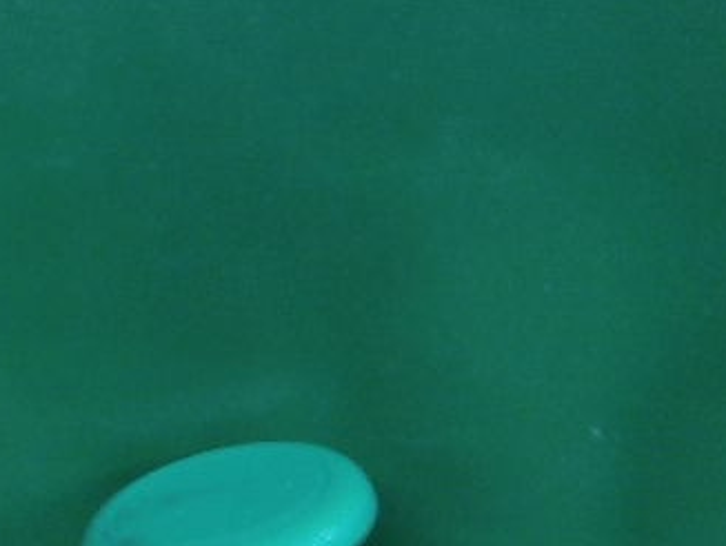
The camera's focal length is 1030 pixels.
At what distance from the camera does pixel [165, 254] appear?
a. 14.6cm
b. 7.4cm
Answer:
a
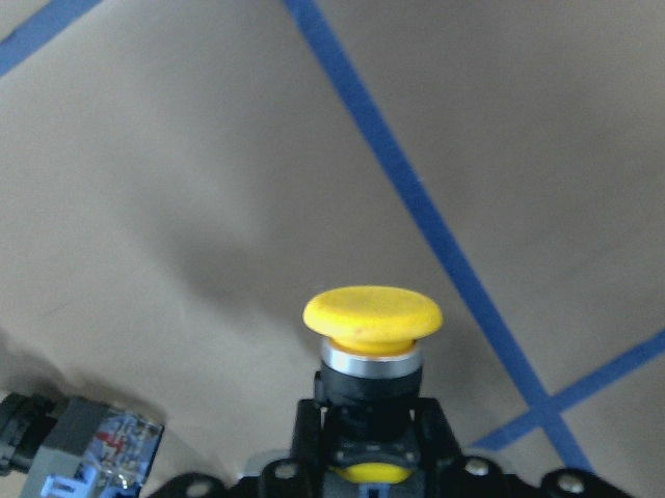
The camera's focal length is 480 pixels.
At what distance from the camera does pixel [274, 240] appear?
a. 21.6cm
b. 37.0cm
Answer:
a
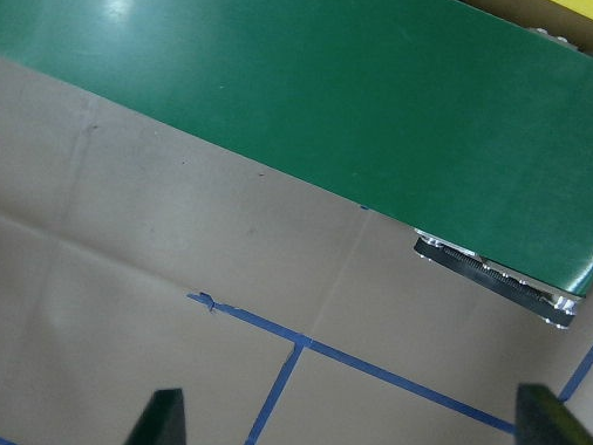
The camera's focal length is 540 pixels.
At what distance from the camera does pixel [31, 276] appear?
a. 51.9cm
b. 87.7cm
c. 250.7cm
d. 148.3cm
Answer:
a
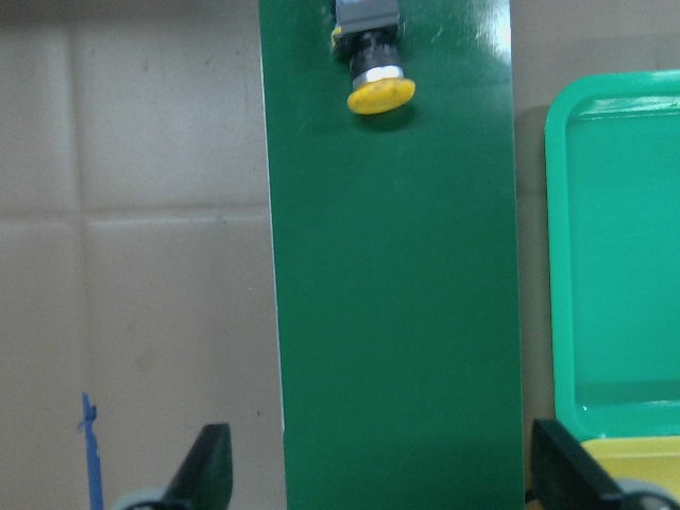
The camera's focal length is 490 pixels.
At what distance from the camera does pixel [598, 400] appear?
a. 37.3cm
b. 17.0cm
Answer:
a
